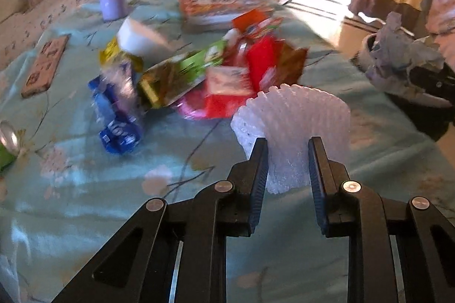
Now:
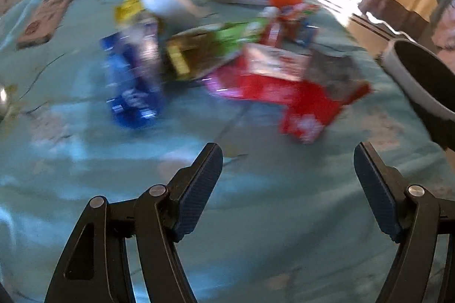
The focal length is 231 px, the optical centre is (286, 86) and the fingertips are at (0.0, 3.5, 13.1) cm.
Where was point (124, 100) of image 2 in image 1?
[109, 131]
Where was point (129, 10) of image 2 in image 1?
[110, 53]
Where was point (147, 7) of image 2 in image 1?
[123, 49]
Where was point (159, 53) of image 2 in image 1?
[133, 87]
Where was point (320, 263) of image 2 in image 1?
[288, 262]
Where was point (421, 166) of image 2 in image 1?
[403, 158]
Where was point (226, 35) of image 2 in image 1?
[189, 63]
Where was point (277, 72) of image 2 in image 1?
[236, 89]
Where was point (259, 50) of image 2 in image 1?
[220, 72]
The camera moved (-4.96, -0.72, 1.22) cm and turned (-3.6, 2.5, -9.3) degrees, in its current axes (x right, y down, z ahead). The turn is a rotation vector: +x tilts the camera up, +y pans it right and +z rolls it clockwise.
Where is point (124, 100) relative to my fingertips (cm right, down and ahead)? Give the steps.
In image 1: (109, 131)
Lens distortion: too large to triangulate
Depth by eye ≈ 14.7 cm
Right of the camera ≈ -12.6 cm
Down from the camera ≈ 1.1 cm
From the fingertips = (right, down, depth) − fingertips = (-12.6, 1.1, 14.7) − (0.0, 3.5, 13.1) = (-12.6, -2.4, 1.6) cm
Between the fingers? no
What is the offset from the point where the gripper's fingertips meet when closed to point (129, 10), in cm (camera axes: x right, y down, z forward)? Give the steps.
In image 1: (110, 53)
Lens distortion: too large to triangulate
Depth by eye ≈ 20.5 cm
Right of the camera ≈ -17.6 cm
Down from the camera ≈ -8.5 cm
From the fingertips = (right, down, depth) − fingertips = (-17.6, -8.5, 20.5) − (0.0, 3.5, 13.1) = (-17.6, -12.0, 7.4) cm
Between the fingers? no
